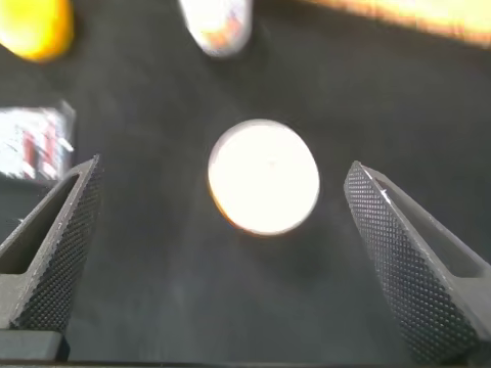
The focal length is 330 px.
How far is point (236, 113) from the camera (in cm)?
27.4
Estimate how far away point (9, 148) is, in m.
0.282
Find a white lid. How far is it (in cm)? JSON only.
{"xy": [262, 172], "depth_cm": 18.5}
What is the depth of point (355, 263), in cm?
25.5
